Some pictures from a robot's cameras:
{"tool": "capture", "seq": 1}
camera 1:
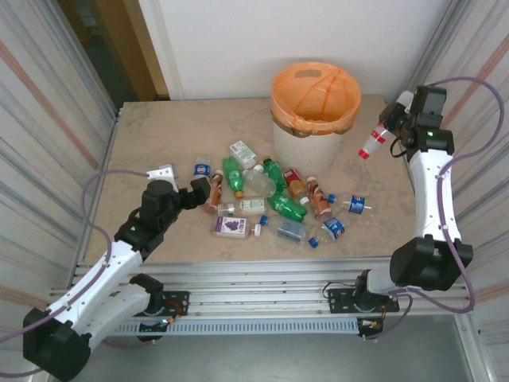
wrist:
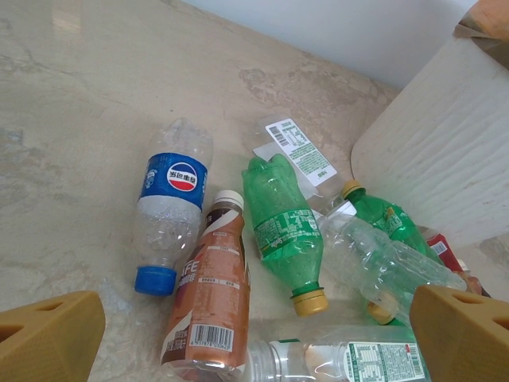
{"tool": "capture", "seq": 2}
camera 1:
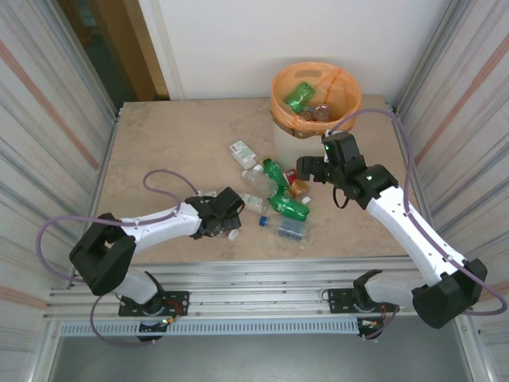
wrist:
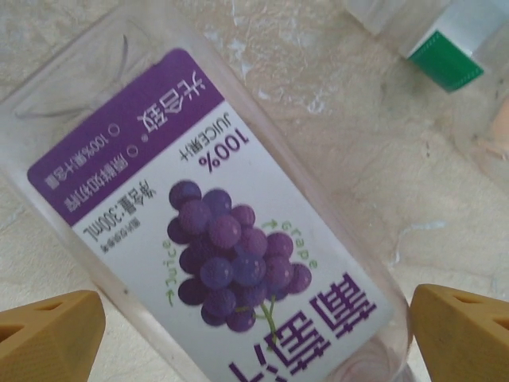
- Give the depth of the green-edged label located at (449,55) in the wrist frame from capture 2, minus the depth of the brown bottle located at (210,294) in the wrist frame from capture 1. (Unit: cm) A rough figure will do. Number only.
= -12
